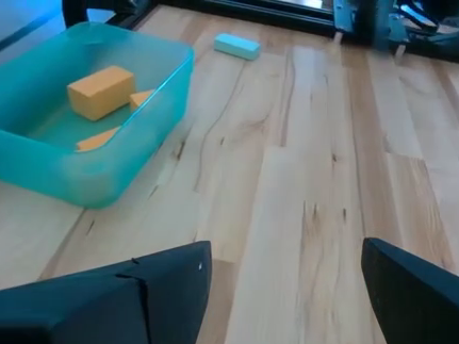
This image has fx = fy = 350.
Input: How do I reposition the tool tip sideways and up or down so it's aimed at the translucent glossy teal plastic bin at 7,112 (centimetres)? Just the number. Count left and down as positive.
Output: (+22.5, -2.2)
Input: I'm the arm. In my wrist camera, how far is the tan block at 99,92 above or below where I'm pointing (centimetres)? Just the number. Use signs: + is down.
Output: -3.6
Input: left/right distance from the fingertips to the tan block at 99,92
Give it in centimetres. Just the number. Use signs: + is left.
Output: +16.3
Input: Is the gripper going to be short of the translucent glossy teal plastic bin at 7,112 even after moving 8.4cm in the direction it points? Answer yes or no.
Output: yes
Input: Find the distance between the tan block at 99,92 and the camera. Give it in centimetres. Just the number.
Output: 33.4
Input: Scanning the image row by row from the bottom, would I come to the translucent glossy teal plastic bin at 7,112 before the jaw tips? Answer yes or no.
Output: no
